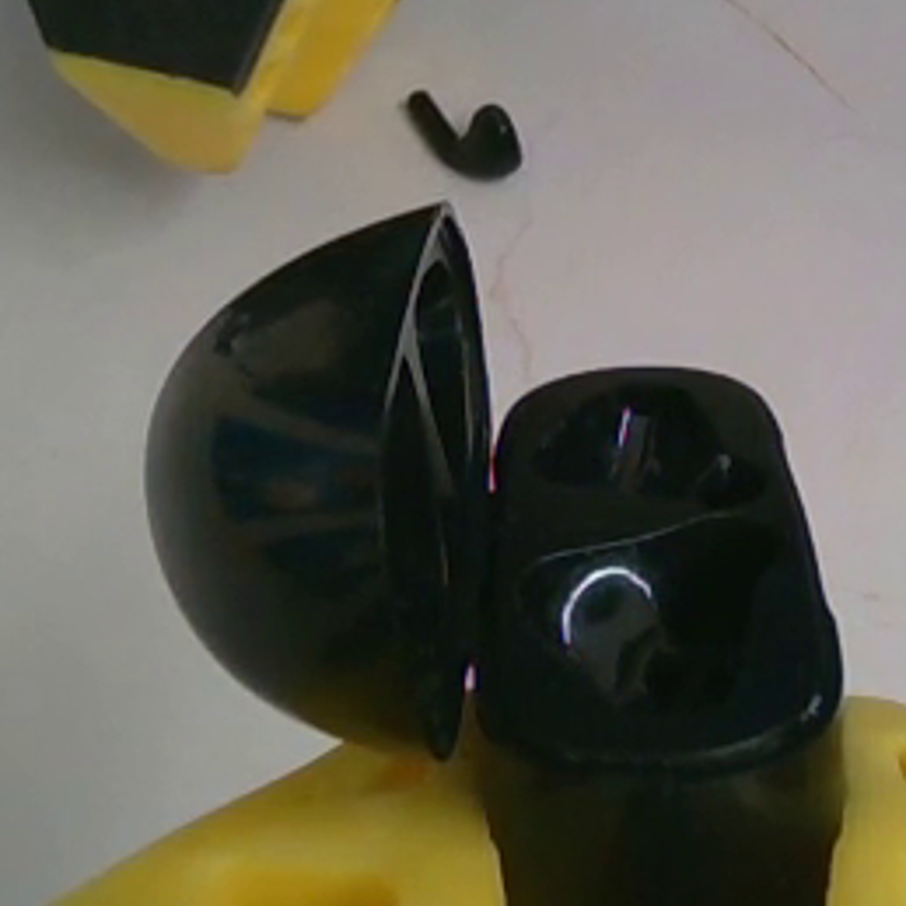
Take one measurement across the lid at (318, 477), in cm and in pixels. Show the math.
Physical span ≈ 3.0 cm
Edges: (318, 250), (318, 725)
Span in pixels = 725 - 250 = 475 px
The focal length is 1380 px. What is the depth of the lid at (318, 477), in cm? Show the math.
Depth = focal length × physical span / span in pixels = 1380 × 3.0 / 475 = 8.7 cm
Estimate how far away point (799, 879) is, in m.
0.075
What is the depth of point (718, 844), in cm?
7.2
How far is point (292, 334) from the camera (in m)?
0.084
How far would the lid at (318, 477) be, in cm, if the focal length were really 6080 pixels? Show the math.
Depth = focal length × physical span / span in pixels = 6080 × 3.0 / 475 = 38.4 cm
